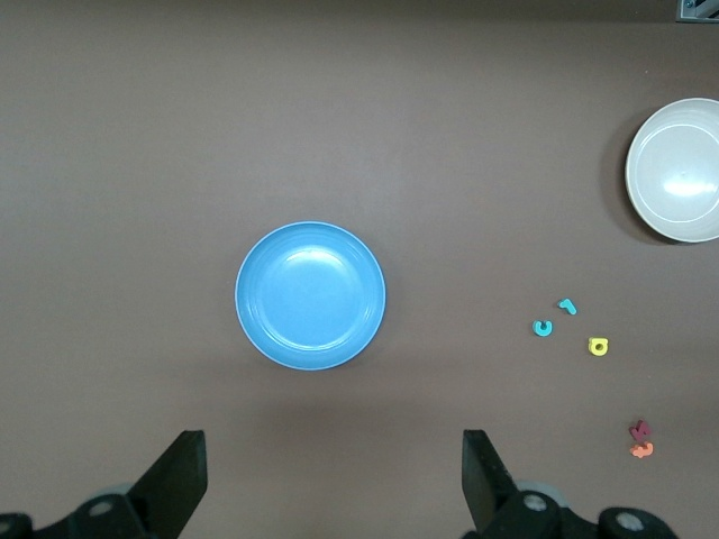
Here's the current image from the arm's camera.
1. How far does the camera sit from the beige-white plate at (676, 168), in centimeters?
61.7 centimeters.
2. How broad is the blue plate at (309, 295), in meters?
0.199 meters.
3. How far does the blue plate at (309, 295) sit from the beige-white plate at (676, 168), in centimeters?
55.3 centimeters.
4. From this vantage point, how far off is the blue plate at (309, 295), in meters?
0.594 meters.
